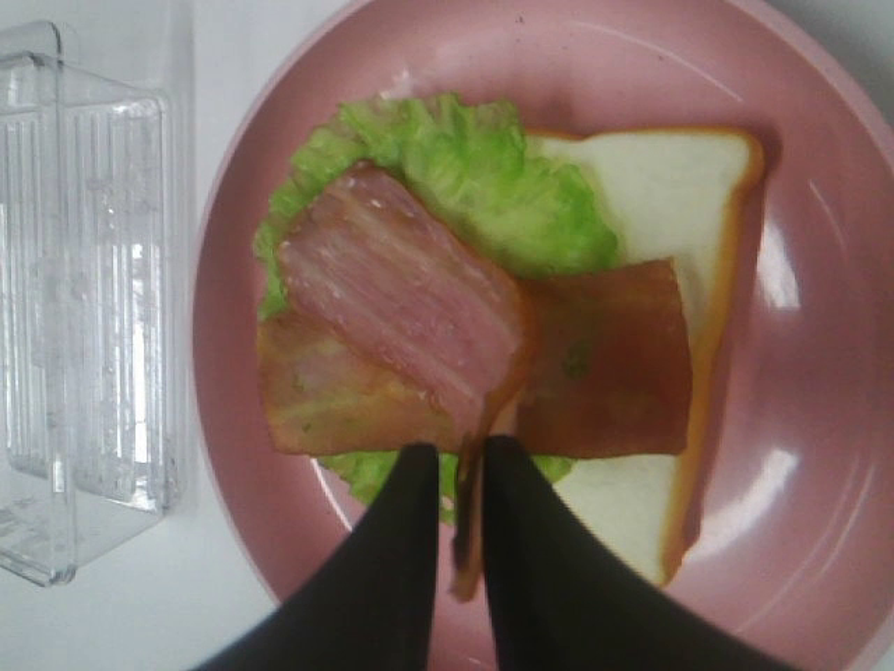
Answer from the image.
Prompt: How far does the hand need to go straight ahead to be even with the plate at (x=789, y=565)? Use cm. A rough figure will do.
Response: 3 centimetres more.

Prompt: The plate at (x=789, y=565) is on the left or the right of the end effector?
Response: Easy: right.

